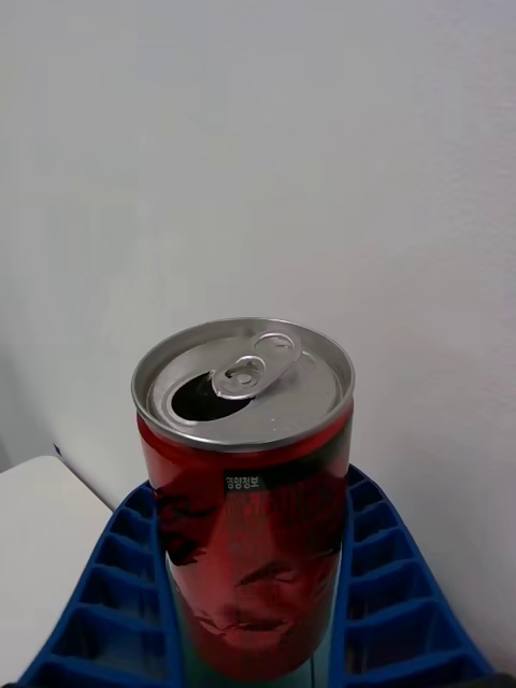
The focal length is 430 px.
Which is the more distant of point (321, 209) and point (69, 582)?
That would be point (69, 582).
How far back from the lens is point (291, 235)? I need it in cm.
22.7 centimeters from the camera.
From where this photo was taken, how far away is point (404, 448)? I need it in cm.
That's 21.8 centimeters.
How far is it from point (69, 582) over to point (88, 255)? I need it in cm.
It's about 38.1 centimeters.
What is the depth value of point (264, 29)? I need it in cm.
Looks like 19.9 centimeters.
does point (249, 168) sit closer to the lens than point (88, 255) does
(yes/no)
yes
